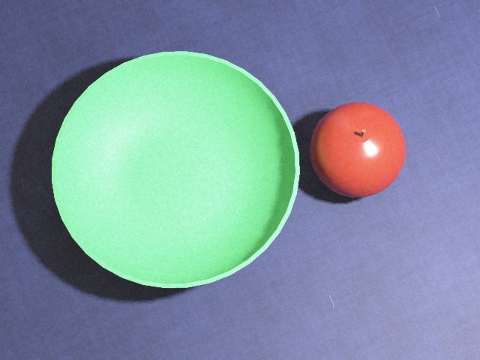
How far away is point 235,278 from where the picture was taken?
759 mm

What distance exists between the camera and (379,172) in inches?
28.56

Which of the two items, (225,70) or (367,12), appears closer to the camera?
(225,70)

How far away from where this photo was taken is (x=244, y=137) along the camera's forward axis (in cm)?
78.0

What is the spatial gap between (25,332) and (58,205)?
0.326ft

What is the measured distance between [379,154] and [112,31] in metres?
0.245

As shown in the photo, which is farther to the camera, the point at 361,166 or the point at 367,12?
the point at 367,12

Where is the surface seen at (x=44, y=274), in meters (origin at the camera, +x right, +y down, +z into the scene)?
(-0.146, 0.071, 0.761)

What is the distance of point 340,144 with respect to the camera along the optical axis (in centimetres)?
72.4

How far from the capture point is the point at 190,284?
28.06 inches

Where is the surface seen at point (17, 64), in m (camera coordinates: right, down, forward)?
(-0.176, -0.091, 0.809)

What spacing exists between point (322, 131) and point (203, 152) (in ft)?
0.329

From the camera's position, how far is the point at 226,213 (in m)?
0.769

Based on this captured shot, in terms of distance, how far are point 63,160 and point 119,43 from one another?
4.71 inches

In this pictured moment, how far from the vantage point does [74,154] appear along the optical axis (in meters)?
0.759

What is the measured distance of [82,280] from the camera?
29.90 inches

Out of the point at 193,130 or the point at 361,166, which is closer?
the point at 361,166

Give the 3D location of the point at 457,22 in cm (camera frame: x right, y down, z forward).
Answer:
(17.5, -12.7, 81.8)

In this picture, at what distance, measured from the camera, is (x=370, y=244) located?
0.766 metres

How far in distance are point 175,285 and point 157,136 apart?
5.18 inches

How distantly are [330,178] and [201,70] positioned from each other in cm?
13.0
